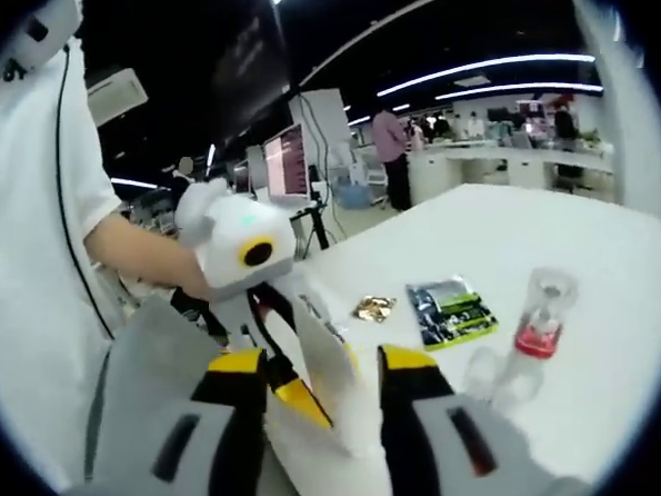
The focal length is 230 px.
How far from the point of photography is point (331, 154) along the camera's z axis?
4.264 m

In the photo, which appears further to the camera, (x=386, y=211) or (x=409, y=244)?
(x=386, y=211)

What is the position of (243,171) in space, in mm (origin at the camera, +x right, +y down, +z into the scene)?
(-613, -541, 1514)

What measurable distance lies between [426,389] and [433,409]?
1.3cm

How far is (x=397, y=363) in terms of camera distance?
0.298ft

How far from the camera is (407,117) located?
4.655 m

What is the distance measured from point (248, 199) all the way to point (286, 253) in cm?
4.9

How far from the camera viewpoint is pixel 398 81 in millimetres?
3958

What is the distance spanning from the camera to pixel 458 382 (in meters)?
0.209

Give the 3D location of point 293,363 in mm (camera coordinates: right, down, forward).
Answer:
(-53, 171, 313)

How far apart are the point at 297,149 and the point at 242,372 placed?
0.660 m

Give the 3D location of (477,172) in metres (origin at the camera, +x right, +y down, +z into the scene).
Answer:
(2.128, -1.070, 2.759)

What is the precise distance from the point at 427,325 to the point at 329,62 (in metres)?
4.363

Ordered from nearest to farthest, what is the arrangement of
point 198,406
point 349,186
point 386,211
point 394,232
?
point 198,406, point 394,232, point 386,211, point 349,186

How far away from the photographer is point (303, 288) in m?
0.196

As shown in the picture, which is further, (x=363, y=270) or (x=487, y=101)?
(x=487, y=101)

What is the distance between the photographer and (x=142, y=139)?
2889 millimetres

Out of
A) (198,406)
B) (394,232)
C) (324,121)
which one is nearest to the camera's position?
(198,406)

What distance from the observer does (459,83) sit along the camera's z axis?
360.8cm

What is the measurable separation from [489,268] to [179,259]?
500mm

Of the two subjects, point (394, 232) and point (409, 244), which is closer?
point (409, 244)

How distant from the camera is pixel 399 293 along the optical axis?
407 millimetres

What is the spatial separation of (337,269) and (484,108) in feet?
17.590
